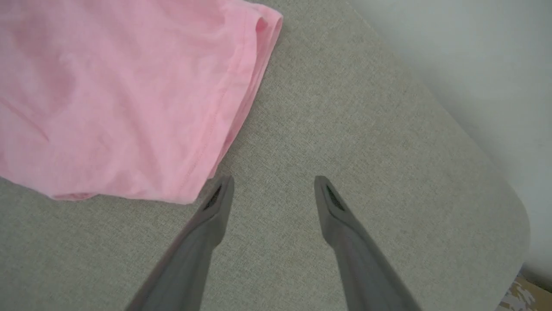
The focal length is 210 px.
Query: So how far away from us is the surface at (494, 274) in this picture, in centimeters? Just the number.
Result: 26.7
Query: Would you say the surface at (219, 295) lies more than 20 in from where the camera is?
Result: no
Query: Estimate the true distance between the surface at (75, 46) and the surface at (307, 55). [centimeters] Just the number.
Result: 19.3
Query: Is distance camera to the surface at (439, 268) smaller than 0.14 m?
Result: no
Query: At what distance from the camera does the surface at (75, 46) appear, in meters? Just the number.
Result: 0.157
